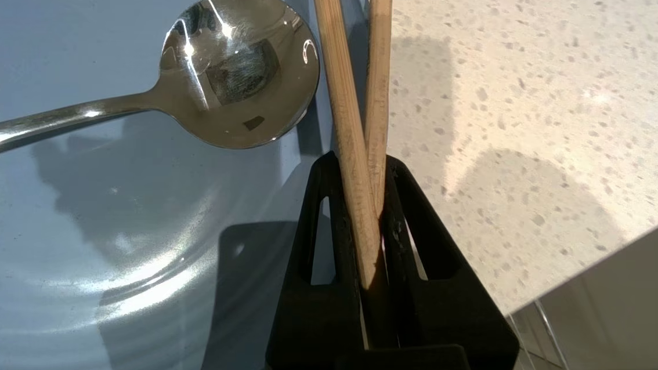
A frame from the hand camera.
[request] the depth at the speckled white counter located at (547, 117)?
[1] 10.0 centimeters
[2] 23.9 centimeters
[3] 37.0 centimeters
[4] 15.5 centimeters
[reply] 4
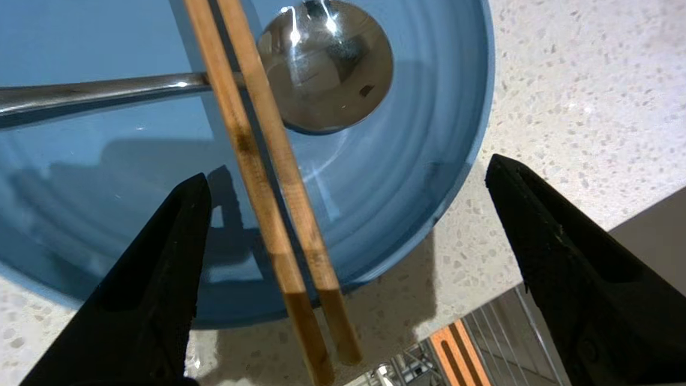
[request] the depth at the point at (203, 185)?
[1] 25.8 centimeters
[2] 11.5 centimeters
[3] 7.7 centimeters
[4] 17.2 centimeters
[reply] 2
